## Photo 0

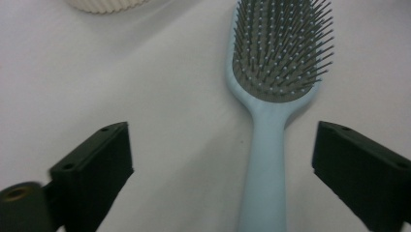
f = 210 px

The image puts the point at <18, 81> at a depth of 18.9 centimetres.
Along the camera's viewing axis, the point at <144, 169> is 16.0 centimetres out.
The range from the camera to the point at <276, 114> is 15.4 centimetres.
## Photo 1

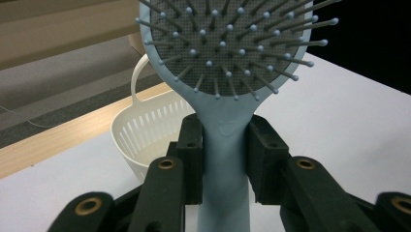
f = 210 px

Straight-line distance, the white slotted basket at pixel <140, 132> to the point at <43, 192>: 15.9 centimetres.
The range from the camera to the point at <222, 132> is 8.9 centimetres.
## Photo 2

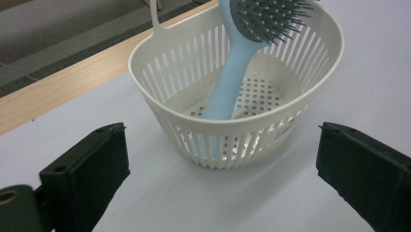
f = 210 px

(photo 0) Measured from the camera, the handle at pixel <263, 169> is 14.2 centimetres away.
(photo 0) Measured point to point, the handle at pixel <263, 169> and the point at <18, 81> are 22.5 centimetres apart.
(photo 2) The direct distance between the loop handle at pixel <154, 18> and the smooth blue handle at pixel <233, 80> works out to 8.0 centimetres.
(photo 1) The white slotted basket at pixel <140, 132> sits 27.3 centimetres from the camera.
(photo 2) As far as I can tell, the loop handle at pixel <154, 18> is 16.6 centimetres from the camera.
